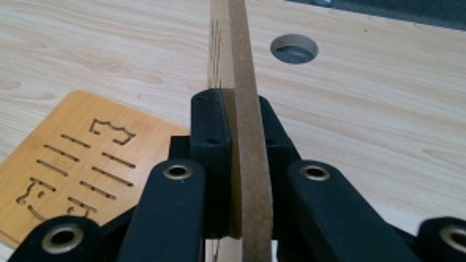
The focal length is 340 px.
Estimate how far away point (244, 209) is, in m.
0.066
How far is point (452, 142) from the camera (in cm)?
27.5
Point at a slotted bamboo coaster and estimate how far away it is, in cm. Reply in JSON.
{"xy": [75, 172], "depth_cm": 28.1}
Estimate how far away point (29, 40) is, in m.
0.420
